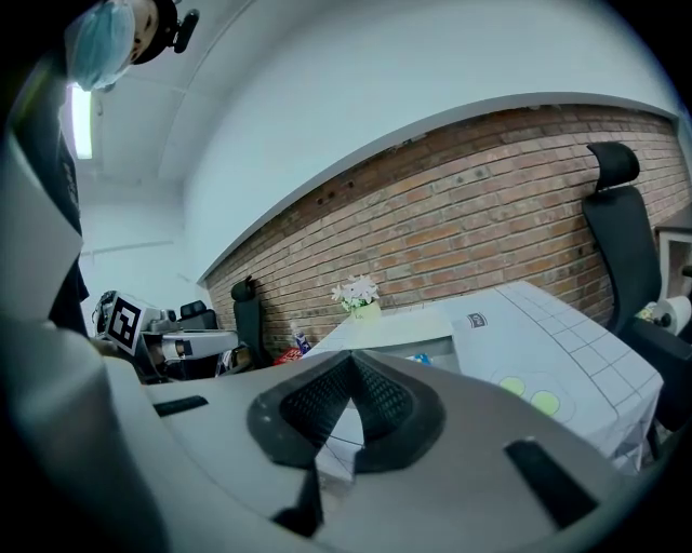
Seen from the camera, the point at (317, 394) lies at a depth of 6.5 cm.
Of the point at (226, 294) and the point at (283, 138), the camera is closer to the point at (283, 138).
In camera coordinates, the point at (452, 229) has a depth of 57.9 cm.
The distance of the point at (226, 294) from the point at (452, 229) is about 220.0 cm.
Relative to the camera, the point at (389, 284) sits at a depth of 74.3 cm.
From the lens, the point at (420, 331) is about 33.2 cm away.
